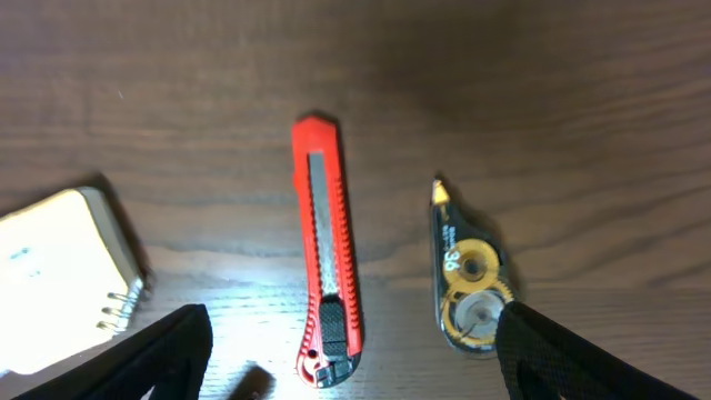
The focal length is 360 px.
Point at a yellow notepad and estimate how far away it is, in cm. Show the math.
Position in the image: (70, 276)
Edge pixels: (23, 210), (82, 349)
Apparent size = √((82 - 23)² + (349 - 210)²) = 151 px
Physical size ≈ 7.9 cm
Distance from the camera = focal length · physical size / apparent size = 360 · 7.9 / 151 = 18.8 cm
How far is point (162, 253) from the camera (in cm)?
20.2
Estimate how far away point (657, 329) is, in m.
0.202
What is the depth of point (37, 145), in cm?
19.7
